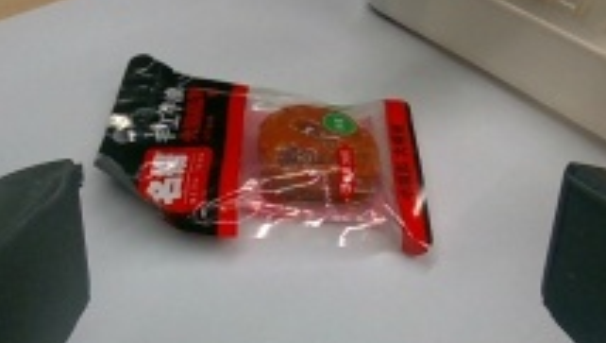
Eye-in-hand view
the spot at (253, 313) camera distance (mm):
247
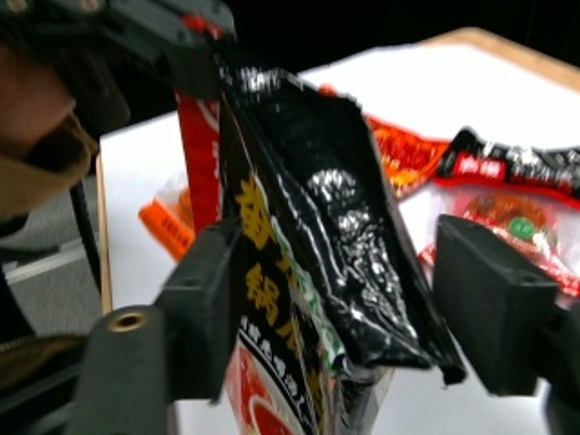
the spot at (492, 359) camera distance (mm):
75
